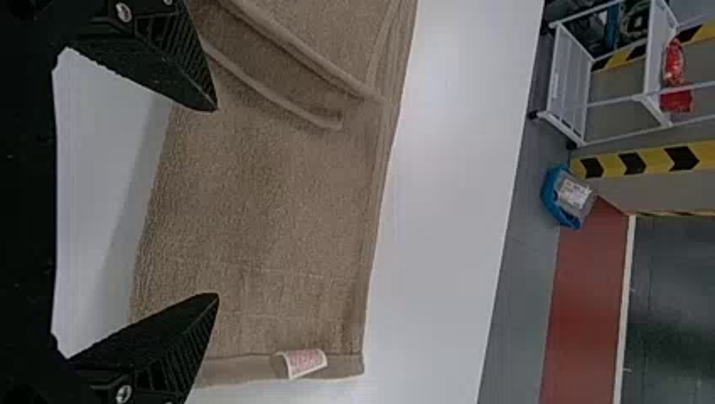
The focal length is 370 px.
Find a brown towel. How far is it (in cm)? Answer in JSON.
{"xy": [262, 228], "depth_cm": 25.0}
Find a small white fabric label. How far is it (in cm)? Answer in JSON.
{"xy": [306, 361], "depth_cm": 24.0}
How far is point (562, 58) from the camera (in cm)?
193.2
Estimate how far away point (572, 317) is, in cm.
202.8
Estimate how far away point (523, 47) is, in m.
0.448
